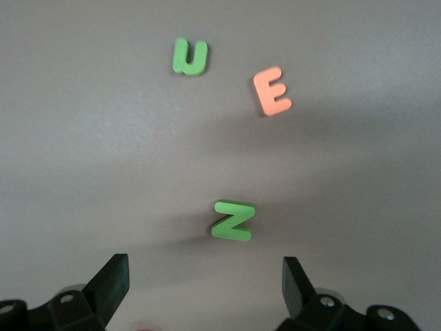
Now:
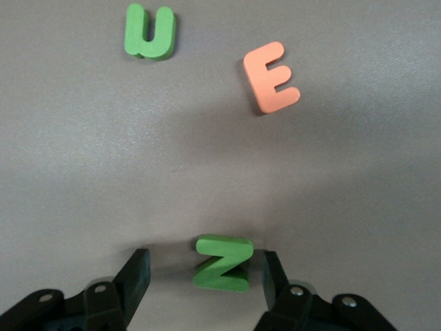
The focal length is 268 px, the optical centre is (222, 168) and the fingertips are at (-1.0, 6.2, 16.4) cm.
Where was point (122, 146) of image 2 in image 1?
[166, 134]
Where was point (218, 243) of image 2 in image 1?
[230, 205]
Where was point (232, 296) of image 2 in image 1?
[238, 244]
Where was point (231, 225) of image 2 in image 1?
[240, 193]
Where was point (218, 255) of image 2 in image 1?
[230, 213]
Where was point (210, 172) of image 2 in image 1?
[226, 155]
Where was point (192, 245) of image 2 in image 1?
[212, 206]
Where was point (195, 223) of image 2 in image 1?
[214, 190]
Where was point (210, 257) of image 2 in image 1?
[224, 215]
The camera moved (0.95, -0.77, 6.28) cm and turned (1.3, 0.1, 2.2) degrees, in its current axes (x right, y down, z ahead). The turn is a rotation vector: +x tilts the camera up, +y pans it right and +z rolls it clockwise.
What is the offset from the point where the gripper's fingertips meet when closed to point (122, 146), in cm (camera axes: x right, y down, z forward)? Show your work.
Match in image 1: (166, 134)
Lens distortion: small
Corrected for the turn = (166, 134) rotated by (-1.3, -0.1, -2.2) degrees = (165, 142)
Parallax in x = 165 - 122 = 43 px
Pixels from centre = 165 - 222 = -57 px
Depth = (focal length * move right - pixels from centre * move ahead) / parallax = (268 * 0.95 - (-57) * 6.28) / 43 = (254.6 - (-357.96)) / 43 = 612.56 / 43 = 14.2 cm
Right of the camera = (x - centre x) * depth / focal length = (122 - 222) * 14.2 / 268 = -5.3 cm
Down from the camera = (y - centre y) * depth / focal length = (146 - 168) * 14.2 / 268 = -1.2 cm
Offset = (right, down, depth) - fingertips = (-5.3, -1.2, 14.2) - (-1.0, 6.2, 16.4) = (-4.3, -7.4, -2.2) cm
Would closing now pinch that exact spot? no
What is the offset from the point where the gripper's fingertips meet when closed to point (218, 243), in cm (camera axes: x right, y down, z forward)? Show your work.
Match in image 1: (230, 205)
Lens distortion: small
Corrected for the turn = (230, 205) rotated by (-1.3, -0.1, -2.2) degrees = (231, 211)
Parallax in y = 211 - 243 = -32 px
Pixels from centre = 211 - 168 = 43 px
Depth = (focal length * move down - pixels from centre * move ahead) / parallax = (268 * (-0.77) - 43 * 6.28) / (-32) = (-206.36 - 270.04) / (-32) = -476.4 / (-32) = 14.9 cm
Right of the camera = (x - centre x) * depth / focal length = (218 - 222) * 14.9 / 268 = -0.2 cm
Down from the camera = (y - centre y) * depth / focal length = (243 - 168) * 14.9 / 268 = 4.2 cm
Offset = (right, down, depth) - fingertips = (-0.2, 4.2, 14.9) - (-1.0, 6.2, 16.4) = (0.8, -2.0, -1.5) cm
Would closing now pinch that exact spot? no
